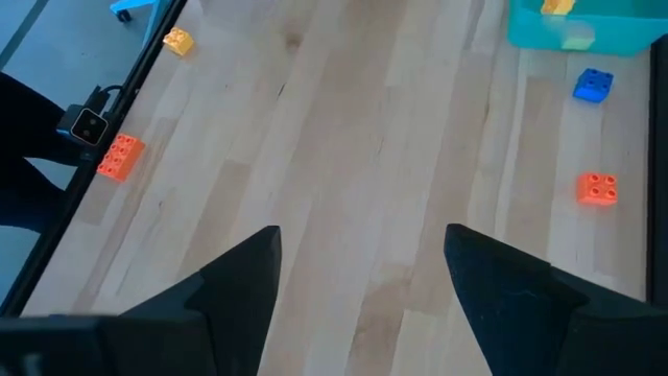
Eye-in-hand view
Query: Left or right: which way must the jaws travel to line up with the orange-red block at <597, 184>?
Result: Right.
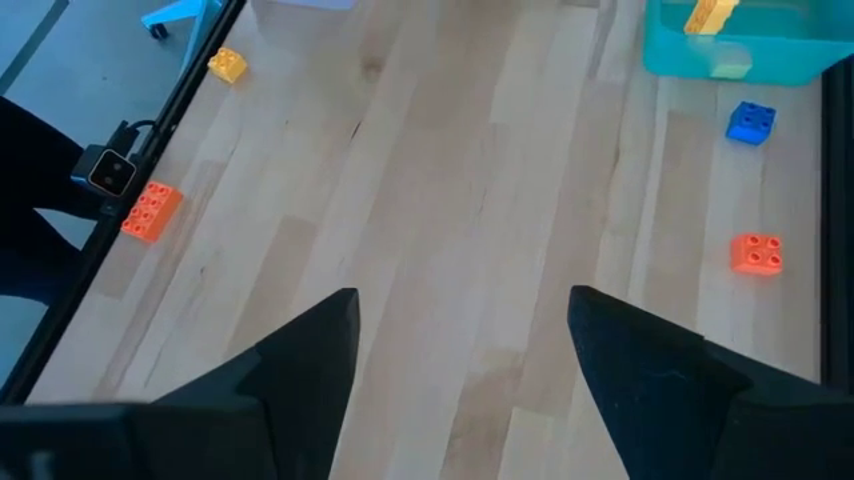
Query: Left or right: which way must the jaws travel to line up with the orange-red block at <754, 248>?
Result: Right.
